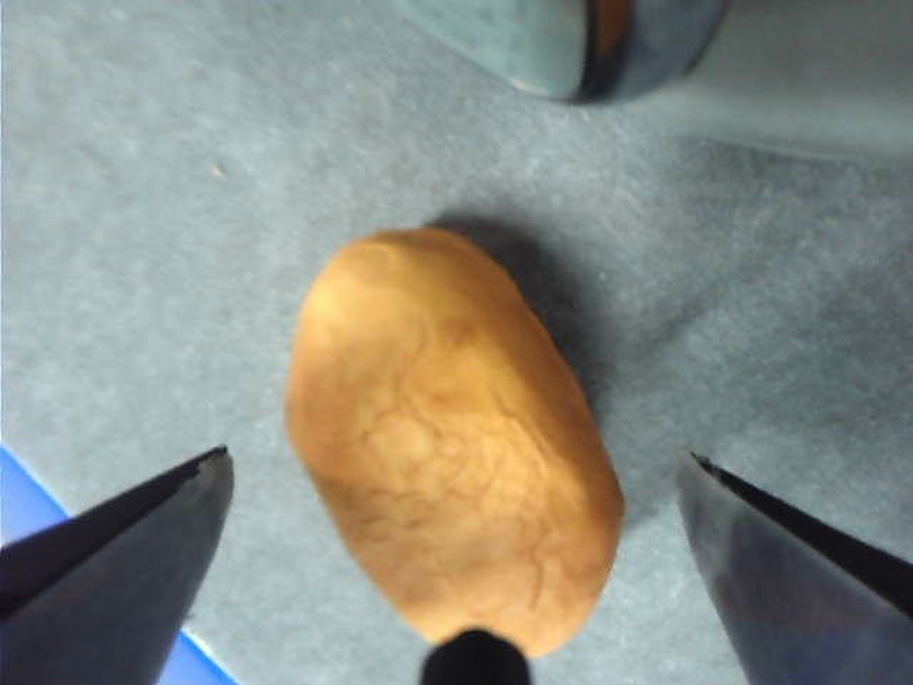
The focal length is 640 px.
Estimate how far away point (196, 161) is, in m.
0.161
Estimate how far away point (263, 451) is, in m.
0.178
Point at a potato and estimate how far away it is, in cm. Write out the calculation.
Position in the image: (442, 427)
Edge pixels: (347, 248), (558, 646)
Span in pixels = √((558 − 347)² + (646 − 248)²) = 450 px
Physical span ≈ 9.0 cm
Distance = focal length × physical span ÷ span in pixels = 640 × 9.0 ÷ 450 = 12.8 cm
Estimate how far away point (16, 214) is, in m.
0.170
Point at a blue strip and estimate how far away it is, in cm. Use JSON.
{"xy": [30, 510], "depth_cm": 19.3}
